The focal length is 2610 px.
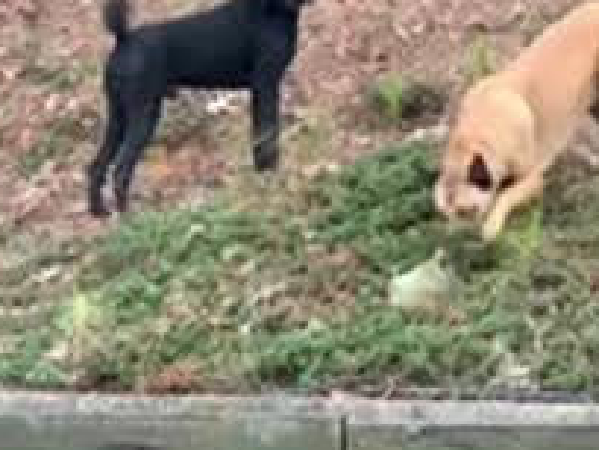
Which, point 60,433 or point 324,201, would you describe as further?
point 324,201

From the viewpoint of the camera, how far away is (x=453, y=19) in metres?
10.7

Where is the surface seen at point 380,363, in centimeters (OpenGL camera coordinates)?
(23, -39, -735)

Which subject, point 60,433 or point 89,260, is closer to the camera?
point 60,433

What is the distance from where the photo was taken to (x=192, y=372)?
24.7 feet

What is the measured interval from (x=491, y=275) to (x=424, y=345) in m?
0.50

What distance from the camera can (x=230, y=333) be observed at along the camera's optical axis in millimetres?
7756

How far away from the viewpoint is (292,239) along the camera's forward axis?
835 cm

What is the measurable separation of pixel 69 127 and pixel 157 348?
283 cm

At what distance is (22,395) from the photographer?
7.50m

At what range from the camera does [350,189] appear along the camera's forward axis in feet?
28.2

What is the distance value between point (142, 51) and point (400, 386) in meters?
2.04

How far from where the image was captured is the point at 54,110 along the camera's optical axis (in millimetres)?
10659

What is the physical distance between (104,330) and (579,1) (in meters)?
3.33

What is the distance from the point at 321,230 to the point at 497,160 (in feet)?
2.57

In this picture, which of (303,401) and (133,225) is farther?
(133,225)

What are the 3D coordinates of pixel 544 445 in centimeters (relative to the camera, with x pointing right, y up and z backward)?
(63, -57, -670)

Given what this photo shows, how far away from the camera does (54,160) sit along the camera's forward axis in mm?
10099

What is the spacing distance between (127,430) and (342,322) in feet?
2.75

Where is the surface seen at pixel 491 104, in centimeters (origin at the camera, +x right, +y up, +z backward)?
(58, 36, -782)

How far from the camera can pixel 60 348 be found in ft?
25.8
